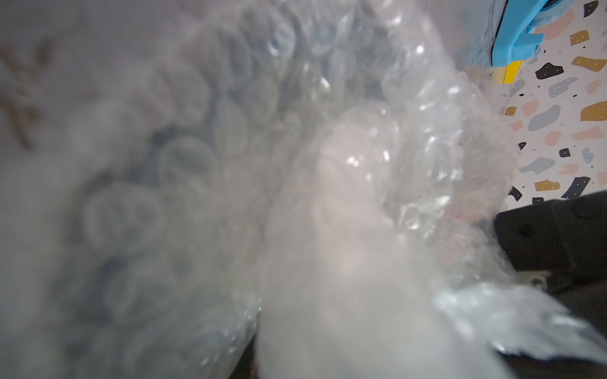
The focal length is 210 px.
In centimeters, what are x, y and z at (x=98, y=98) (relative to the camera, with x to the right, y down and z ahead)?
(-4.3, -1.9, 4.5)

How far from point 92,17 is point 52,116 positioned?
19 mm

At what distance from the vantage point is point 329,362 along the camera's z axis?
2.66 inches

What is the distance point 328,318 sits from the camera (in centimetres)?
7.3

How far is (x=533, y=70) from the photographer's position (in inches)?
19.98

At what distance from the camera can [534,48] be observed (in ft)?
0.811

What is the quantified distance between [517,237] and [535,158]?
63.2 cm

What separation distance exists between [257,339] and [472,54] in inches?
11.34

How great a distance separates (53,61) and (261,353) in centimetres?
8.6

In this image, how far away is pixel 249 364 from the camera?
0.063 metres

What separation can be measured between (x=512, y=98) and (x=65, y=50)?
791 millimetres

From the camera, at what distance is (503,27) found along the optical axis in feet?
0.822

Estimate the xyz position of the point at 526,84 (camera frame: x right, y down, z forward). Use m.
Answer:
(0.553, -0.249, 0.517)

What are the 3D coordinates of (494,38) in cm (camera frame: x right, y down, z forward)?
(22.9, -17.1, 24.9)

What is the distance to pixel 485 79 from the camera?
27.3 cm

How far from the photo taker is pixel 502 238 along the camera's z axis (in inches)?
4.34

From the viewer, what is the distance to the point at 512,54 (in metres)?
0.257
